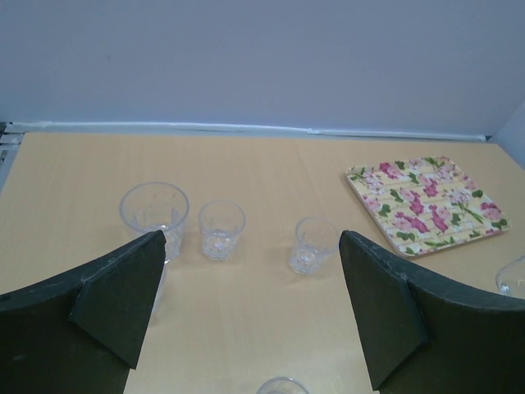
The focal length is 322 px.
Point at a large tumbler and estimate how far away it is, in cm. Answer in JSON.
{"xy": [154, 215], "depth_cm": 46.8}
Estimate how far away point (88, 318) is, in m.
0.087
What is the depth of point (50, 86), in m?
0.554
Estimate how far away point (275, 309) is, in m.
0.435
